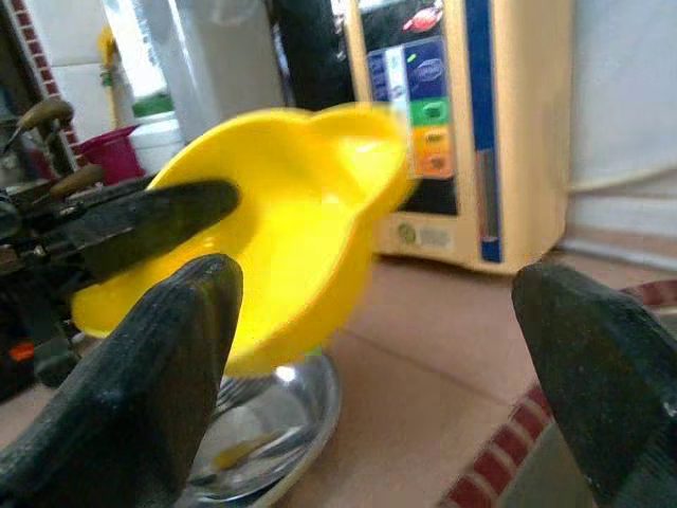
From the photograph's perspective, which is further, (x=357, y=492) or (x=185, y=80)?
(x=185, y=80)

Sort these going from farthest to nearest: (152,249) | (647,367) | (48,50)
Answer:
(48,50)
(152,249)
(647,367)

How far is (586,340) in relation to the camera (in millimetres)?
73

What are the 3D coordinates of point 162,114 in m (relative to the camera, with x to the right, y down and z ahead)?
(-0.197, -0.154, 0.480)

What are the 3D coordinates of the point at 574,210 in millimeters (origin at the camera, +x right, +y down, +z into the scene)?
(244, -41, 427)

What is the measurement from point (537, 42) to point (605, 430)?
11.30 inches

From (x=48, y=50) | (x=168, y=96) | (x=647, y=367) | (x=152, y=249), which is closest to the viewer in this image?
(x=647, y=367)

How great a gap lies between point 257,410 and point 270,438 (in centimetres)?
3.0

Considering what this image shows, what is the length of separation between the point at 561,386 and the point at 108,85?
82.8cm

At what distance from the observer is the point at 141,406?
0.06 metres

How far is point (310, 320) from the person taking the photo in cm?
13.7

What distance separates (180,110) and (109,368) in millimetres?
420

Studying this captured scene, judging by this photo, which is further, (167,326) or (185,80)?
(185,80)

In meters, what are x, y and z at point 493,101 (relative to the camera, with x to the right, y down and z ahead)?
(0.107, -0.101, 0.284)

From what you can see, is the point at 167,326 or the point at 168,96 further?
the point at 168,96

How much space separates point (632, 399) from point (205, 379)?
0.07m

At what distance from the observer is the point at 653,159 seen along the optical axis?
0.37 m

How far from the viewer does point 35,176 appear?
44.1cm

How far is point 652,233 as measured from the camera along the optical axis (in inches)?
15.21

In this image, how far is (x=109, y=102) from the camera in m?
0.73

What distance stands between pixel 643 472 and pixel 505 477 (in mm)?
173

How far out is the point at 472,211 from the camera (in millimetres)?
326

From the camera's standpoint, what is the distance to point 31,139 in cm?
46.6
